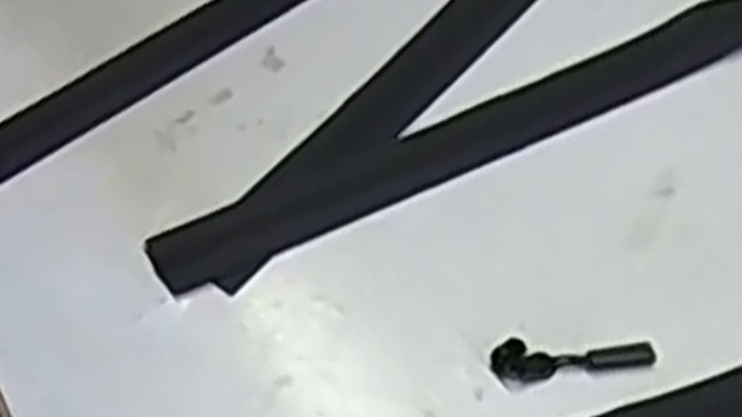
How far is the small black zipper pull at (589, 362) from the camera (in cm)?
45.1
